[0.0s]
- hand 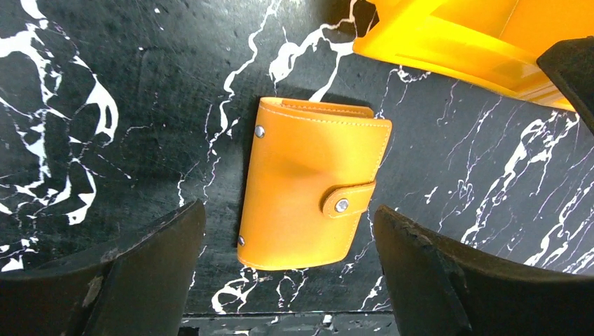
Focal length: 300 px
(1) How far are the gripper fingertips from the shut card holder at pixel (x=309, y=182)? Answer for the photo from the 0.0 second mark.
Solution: 2.2 cm
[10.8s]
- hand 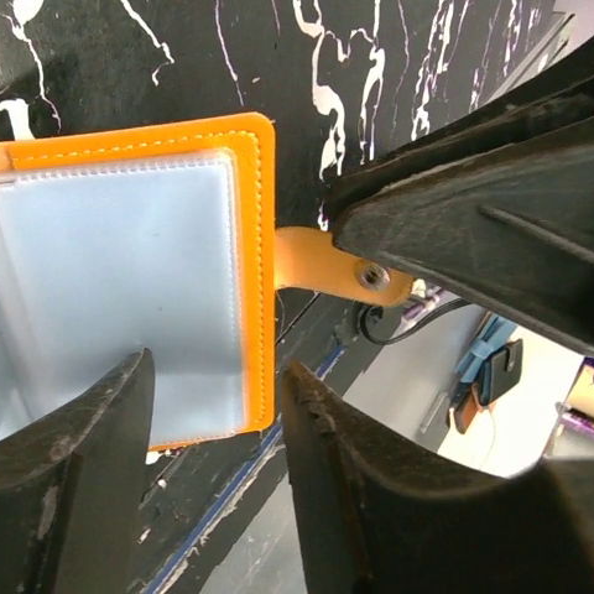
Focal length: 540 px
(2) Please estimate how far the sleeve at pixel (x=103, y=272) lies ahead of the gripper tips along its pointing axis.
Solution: 0.6 cm
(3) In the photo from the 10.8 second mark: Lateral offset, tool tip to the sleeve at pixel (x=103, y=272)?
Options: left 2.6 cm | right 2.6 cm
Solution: left 2.6 cm
